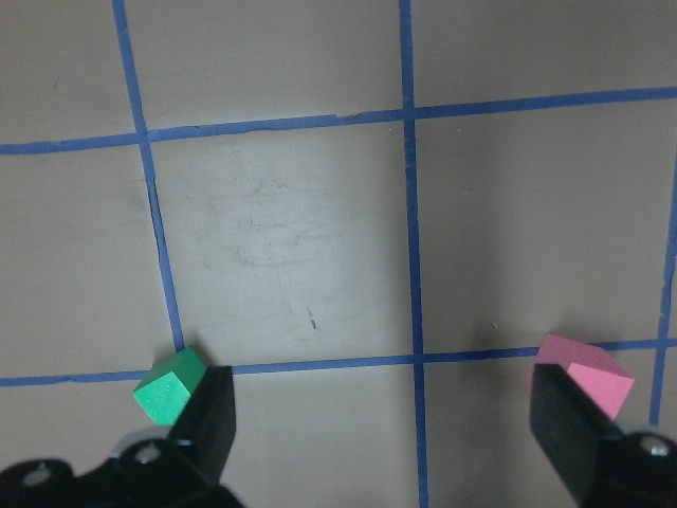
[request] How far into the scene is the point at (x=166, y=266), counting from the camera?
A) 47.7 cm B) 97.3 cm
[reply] A) 47.7 cm
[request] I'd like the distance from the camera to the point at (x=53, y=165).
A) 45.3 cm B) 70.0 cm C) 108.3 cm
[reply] A) 45.3 cm
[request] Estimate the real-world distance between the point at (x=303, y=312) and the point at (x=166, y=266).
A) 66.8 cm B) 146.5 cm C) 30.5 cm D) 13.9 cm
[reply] D) 13.9 cm
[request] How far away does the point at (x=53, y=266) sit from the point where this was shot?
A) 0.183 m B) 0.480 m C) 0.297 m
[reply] B) 0.480 m
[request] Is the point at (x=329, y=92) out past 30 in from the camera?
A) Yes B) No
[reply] B) No
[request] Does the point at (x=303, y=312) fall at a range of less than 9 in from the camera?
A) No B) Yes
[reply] A) No
